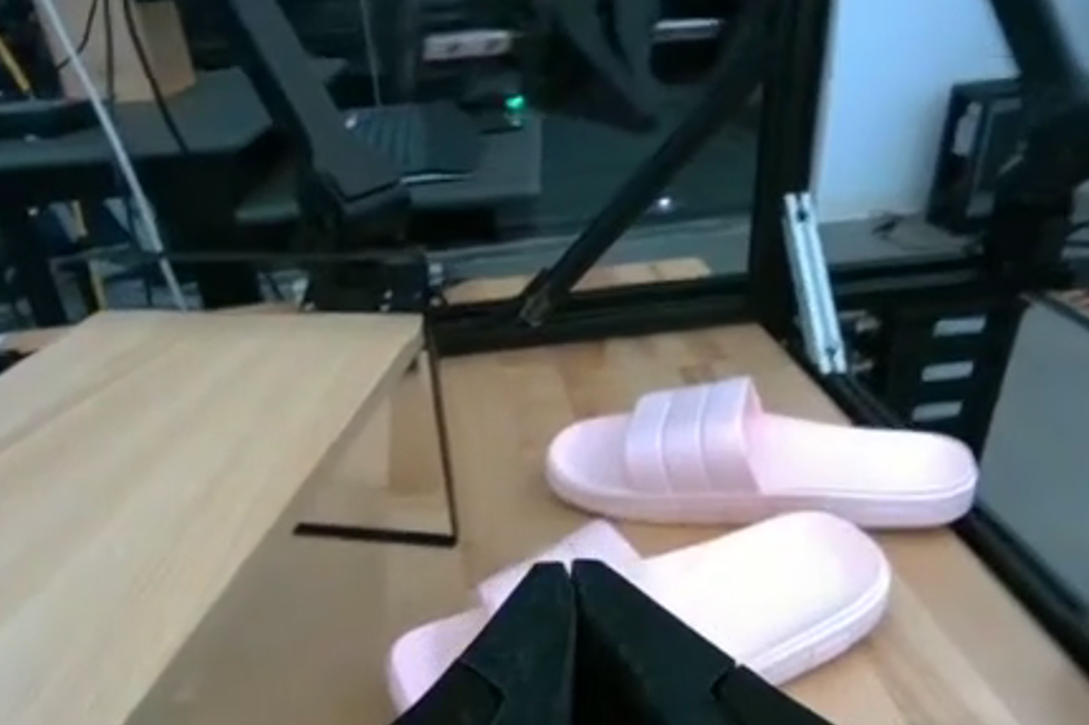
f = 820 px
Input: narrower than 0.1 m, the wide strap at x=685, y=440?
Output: yep
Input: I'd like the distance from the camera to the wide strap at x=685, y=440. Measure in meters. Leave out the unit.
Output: 0.482
